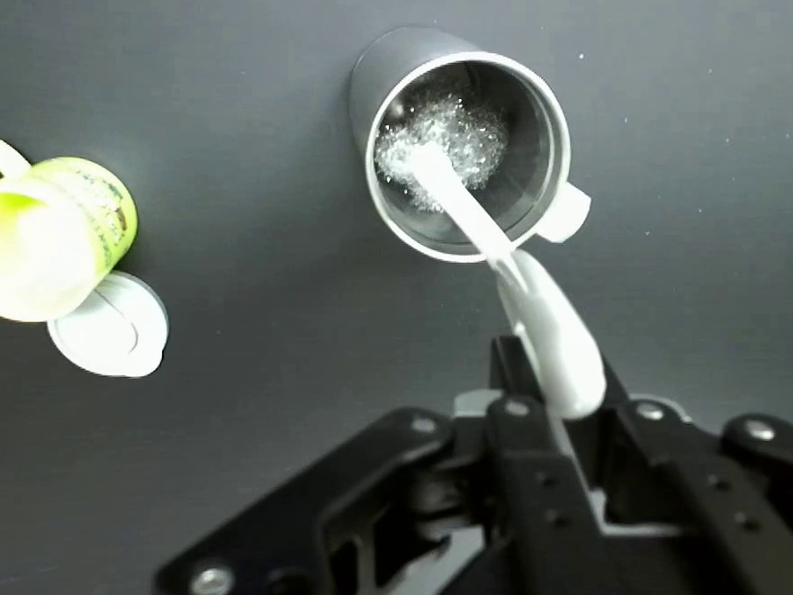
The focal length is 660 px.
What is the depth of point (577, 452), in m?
0.142
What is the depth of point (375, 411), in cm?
58.1
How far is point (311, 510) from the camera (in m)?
0.096
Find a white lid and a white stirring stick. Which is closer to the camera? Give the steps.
White lid: pixel (118, 330), depth ≈ 50.6 cm
White stirring stick: pixel (561, 335), depth ≈ 15.1 cm
Compare the depths: 15.1 < 50.6
Closer: white stirring stick
